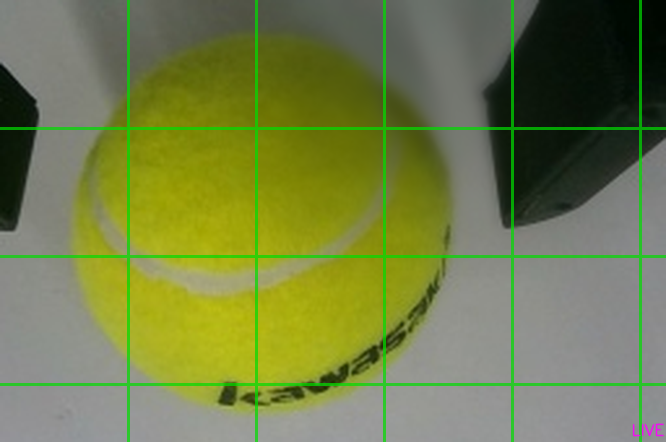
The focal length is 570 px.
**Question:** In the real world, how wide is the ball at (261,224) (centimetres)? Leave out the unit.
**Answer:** 5.7

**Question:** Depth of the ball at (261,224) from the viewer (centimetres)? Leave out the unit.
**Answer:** 7.3

